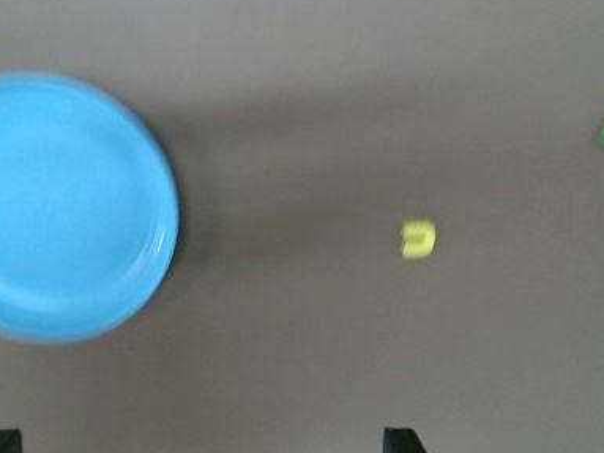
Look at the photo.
(1) How far from the camera would you say pixel (x=37, y=401) is?
Solution: about 19.6 in
(2) Measure the straight-line distance from pixel (x=431, y=21) to pixel (x=560, y=155).
Solution: about 5.7 in
(3) Of pixel (x=560, y=155) and pixel (x=156, y=35), which lies nearer to the camera?
Solution: pixel (x=156, y=35)
(4) Check which of pixel (x=525, y=349) and pixel (x=431, y=21) is farther from the camera.
Solution: pixel (x=525, y=349)
(5) Give the 3D distance separating pixel (x=388, y=360) and pixel (x=525, y=349).
Solution: about 4.5 in
(6) What is the depth value of pixel (x=388, y=360)?
Solution: about 20.4 in
